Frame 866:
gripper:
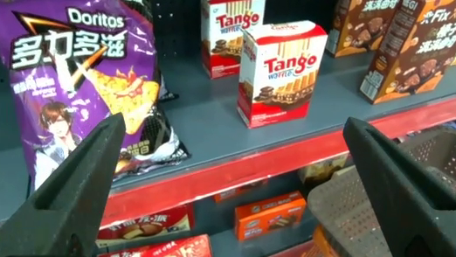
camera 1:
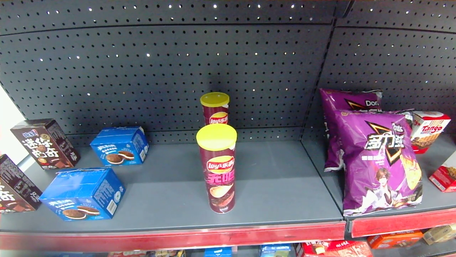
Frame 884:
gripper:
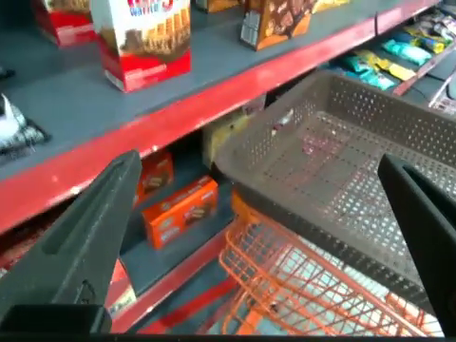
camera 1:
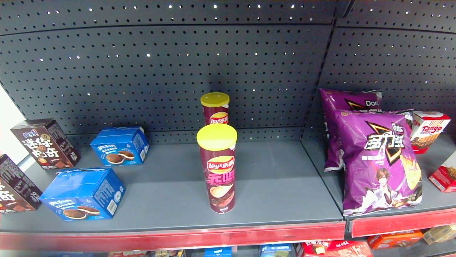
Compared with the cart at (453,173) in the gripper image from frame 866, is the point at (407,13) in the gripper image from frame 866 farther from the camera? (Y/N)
N.

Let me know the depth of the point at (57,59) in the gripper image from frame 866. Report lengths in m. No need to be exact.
0.30 m.

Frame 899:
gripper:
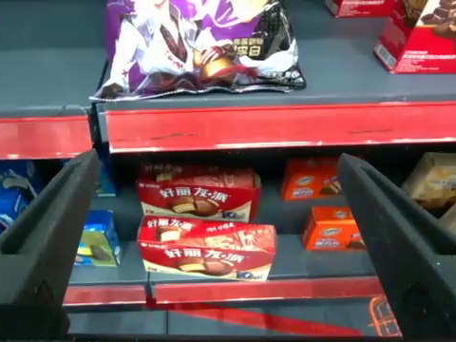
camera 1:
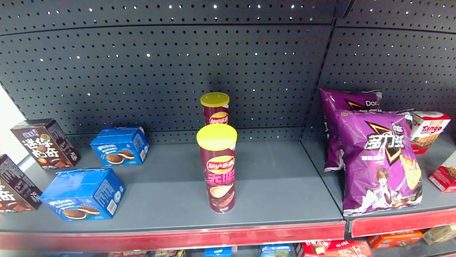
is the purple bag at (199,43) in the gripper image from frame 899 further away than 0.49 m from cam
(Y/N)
N.

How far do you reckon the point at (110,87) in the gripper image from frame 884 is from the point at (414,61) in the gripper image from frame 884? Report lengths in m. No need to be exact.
1.04 m.

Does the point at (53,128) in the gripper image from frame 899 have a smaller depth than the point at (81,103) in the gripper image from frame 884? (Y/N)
Y.

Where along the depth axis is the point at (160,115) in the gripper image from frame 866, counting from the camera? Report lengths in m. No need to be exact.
0.34 m.

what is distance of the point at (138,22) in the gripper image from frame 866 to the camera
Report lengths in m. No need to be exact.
0.36 m.

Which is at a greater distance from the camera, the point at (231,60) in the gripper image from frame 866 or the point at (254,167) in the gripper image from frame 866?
The point at (231,60) in the gripper image from frame 866.

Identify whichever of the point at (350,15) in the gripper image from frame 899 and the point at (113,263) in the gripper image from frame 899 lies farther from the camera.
The point at (113,263) in the gripper image from frame 899.

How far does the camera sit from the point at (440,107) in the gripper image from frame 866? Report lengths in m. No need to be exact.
0.51 m.

